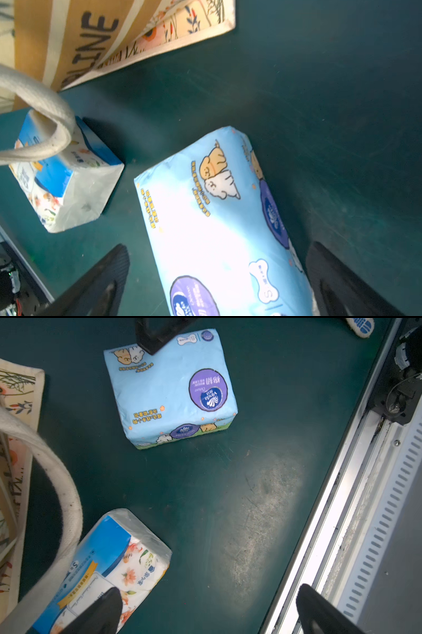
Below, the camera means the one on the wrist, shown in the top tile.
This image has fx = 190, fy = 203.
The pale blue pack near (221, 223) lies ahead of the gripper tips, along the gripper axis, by 3.0 cm.
